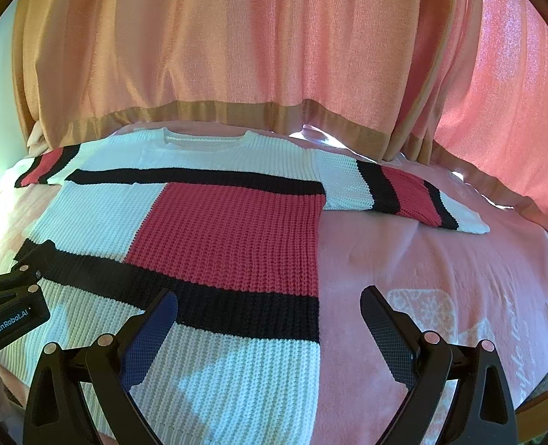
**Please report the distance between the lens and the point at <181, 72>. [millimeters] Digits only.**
393

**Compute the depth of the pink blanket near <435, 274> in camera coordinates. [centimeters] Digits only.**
26.4

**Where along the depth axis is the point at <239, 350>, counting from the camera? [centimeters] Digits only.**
17.0

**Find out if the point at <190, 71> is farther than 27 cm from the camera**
Yes

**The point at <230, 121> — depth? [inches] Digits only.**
19.7

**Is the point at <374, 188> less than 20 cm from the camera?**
No

